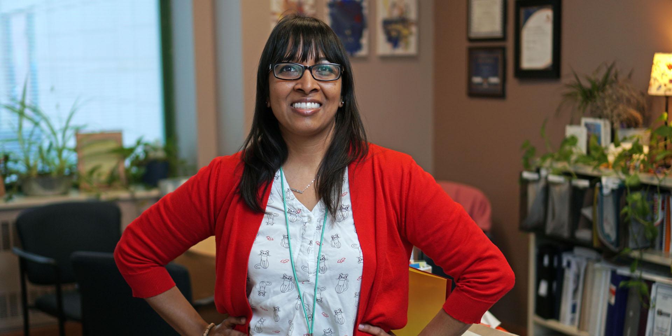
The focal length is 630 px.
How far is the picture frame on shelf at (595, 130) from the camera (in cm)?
299.2
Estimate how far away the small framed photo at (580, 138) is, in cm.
308.0
